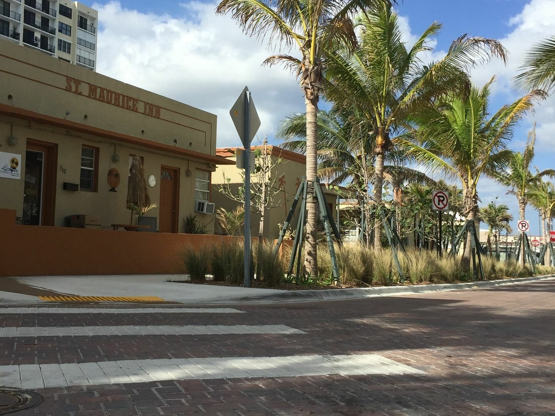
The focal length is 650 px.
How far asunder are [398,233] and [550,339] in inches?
579

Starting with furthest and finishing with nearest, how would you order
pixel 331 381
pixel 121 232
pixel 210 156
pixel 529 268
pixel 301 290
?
pixel 529 268 > pixel 210 156 > pixel 121 232 > pixel 301 290 > pixel 331 381

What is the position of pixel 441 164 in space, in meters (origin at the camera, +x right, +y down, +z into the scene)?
(6.63, -1.76, 26.86)

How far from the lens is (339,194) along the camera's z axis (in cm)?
3223

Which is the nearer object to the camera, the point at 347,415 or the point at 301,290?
the point at 347,415

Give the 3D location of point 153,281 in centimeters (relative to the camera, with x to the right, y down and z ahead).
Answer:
(-296, 176, 1529)

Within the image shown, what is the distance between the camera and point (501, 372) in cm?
633

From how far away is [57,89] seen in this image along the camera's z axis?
17916 millimetres

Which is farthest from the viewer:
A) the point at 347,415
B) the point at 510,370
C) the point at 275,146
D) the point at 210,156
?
the point at 275,146

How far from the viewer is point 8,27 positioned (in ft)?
240

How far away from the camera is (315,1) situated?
15806 mm

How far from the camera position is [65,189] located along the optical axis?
707 inches

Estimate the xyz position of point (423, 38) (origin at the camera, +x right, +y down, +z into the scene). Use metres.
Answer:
(4.76, -5.54, 21.45)

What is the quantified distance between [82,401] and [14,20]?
78.4m

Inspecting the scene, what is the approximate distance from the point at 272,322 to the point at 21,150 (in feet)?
34.0

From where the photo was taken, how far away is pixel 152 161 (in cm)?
2160

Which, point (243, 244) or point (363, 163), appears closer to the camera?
point (243, 244)

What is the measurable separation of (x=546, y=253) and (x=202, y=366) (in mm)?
57588

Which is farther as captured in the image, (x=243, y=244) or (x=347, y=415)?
(x=243, y=244)

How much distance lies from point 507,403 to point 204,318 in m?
5.02

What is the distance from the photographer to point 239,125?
1346 cm

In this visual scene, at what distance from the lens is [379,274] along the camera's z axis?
60.0 feet

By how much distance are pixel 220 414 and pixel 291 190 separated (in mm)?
28984
